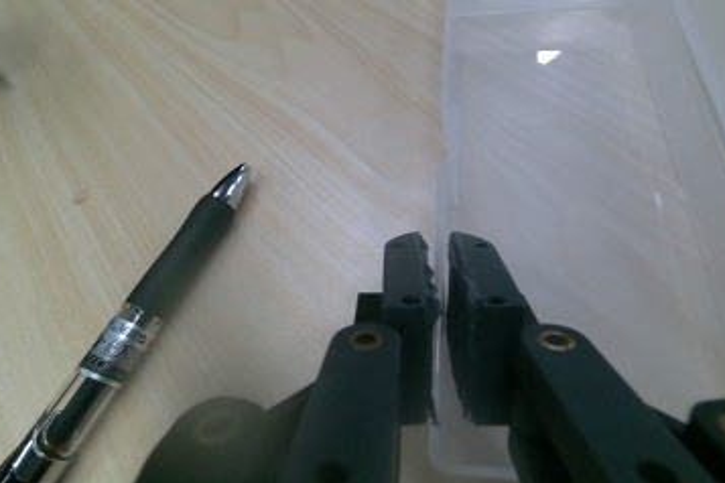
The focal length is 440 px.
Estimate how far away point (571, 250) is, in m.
0.122
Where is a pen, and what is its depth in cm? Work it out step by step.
Location: (35, 463)
Opposite edges: (111, 321), (146, 348)
Size in the image = √((146 - 111)² + (348 - 321)²) = 44 px
True size ≈ 1.1 cm
Depth = focal length × true size / size in the image = 440 × 1.1 / 44 = 11.0 cm
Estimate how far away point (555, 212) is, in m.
0.129
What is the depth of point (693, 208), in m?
0.124
